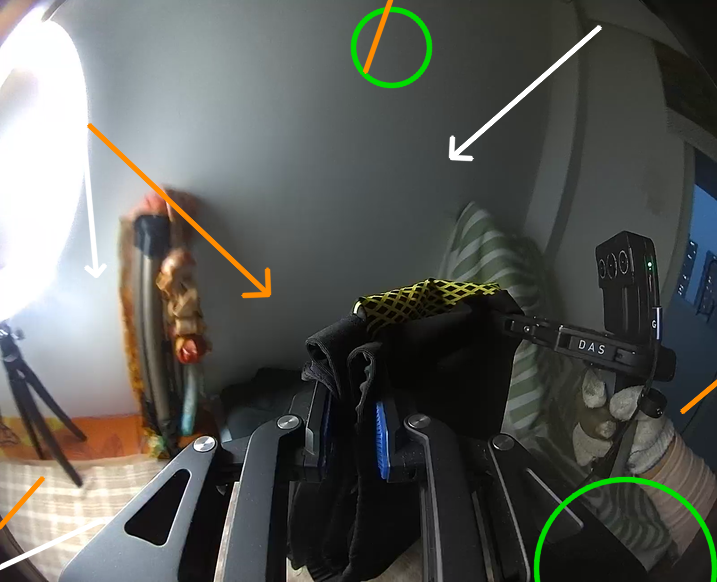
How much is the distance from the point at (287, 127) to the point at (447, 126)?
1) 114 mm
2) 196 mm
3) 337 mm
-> 3
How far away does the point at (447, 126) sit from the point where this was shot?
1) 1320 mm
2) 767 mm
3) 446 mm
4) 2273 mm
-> 3
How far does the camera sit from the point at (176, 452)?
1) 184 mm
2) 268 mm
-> 2
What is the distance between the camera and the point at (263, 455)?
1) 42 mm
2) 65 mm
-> 2
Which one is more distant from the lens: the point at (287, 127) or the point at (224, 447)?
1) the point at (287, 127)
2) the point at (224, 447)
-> 1
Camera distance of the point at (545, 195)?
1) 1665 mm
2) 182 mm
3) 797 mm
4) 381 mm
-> 3
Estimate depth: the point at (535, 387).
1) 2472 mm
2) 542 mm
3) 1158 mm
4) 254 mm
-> 2
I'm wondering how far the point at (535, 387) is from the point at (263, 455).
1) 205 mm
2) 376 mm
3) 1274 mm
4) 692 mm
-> 4
